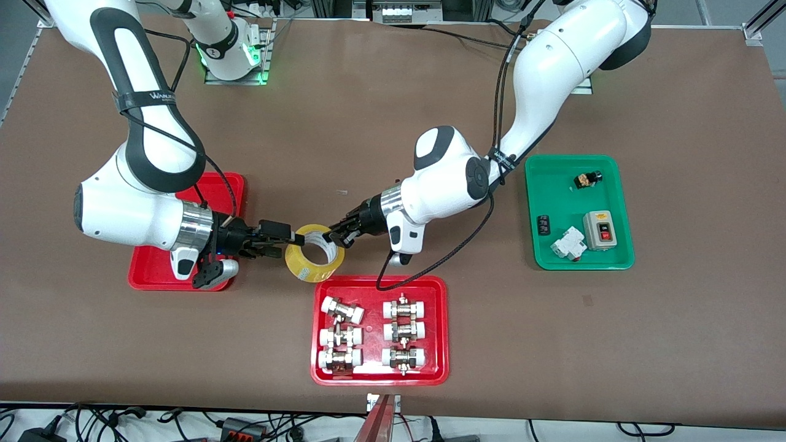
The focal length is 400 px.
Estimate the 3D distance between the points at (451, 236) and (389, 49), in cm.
65.7
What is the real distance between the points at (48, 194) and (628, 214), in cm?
164.5
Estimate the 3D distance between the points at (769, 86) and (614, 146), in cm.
57.9
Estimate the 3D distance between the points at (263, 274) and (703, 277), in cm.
117.4
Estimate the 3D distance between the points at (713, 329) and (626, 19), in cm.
84.8
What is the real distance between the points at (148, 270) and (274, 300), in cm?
35.2
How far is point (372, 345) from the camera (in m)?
1.009
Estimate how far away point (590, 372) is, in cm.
99.1
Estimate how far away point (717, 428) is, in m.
0.955
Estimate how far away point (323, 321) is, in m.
1.016
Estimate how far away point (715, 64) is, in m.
1.291
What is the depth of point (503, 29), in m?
1.331
